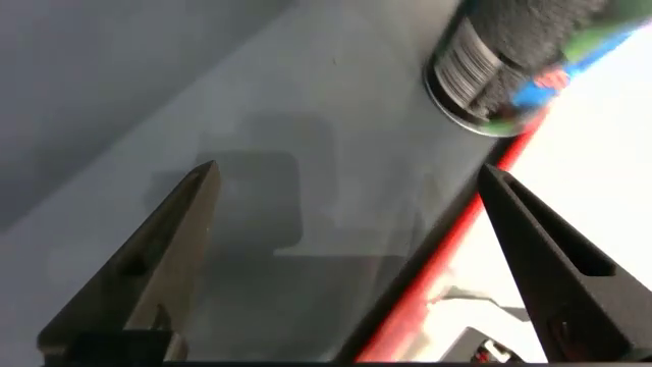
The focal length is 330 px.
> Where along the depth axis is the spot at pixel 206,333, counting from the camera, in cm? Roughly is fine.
13
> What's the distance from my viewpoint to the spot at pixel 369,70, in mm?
180
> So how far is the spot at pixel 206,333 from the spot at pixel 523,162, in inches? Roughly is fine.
7
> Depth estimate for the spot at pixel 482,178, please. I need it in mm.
121
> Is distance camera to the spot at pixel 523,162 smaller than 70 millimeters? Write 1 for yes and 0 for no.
0
